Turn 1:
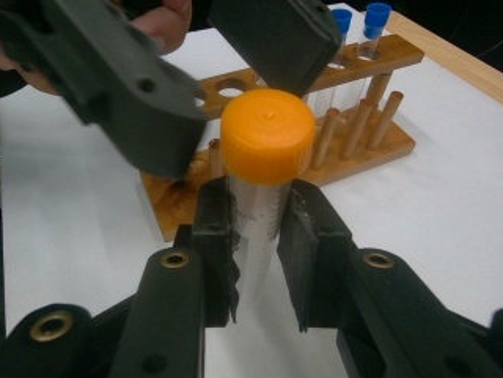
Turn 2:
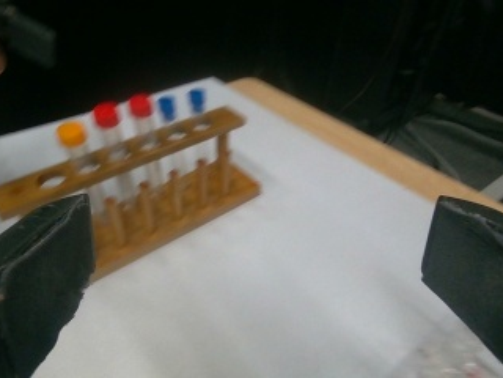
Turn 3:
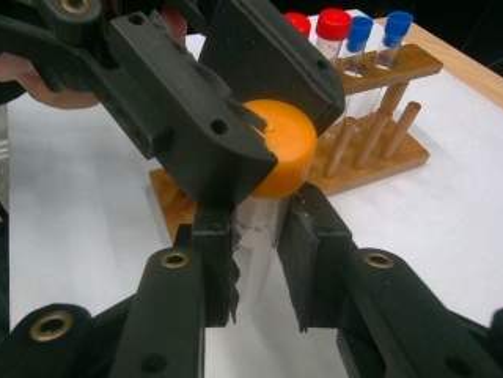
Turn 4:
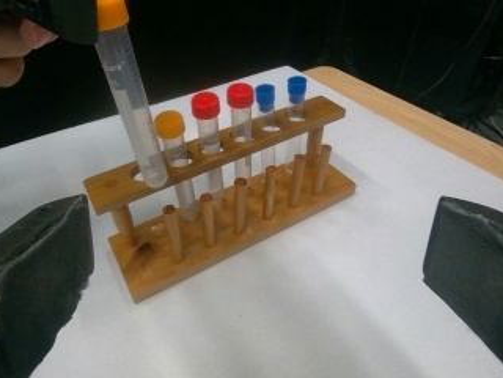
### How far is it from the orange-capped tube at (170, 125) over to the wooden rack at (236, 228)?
11.3 cm

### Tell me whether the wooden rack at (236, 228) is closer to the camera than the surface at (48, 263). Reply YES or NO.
NO

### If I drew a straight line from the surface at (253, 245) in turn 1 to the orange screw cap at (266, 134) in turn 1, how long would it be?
4.0 cm

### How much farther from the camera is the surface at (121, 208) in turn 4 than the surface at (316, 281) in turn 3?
17.5 cm

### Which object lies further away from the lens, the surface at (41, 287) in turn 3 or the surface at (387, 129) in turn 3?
the surface at (387, 129) in turn 3

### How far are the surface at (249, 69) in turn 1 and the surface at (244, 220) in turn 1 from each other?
19.5 cm

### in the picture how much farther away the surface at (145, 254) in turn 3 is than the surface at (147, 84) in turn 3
17.8 cm

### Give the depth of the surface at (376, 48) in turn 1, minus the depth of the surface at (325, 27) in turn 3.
7.2 cm

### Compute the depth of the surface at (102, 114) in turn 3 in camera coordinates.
33.5 cm

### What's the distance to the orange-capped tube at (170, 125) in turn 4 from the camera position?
23.4 cm

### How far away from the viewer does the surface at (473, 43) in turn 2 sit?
181.4 cm

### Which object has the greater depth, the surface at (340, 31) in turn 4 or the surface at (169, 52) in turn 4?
the surface at (340, 31) in turn 4

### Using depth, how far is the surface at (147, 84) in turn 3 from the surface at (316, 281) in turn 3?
5.5 cm

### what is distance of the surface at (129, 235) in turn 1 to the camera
25.2 cm

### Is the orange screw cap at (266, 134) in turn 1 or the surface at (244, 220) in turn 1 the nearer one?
the orange screw cap at (266, 134) in turn 1

